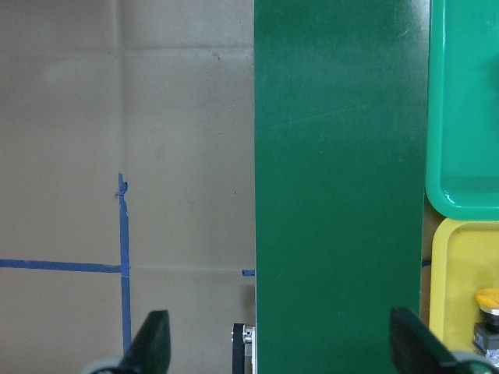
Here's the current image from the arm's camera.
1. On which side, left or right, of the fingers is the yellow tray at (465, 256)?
right
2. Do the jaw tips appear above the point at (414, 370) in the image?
yes
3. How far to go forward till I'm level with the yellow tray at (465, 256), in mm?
219 mm
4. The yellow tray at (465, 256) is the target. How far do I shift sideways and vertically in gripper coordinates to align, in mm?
right by 215 mm, down by 36 mm
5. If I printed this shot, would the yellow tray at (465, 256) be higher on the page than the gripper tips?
yes
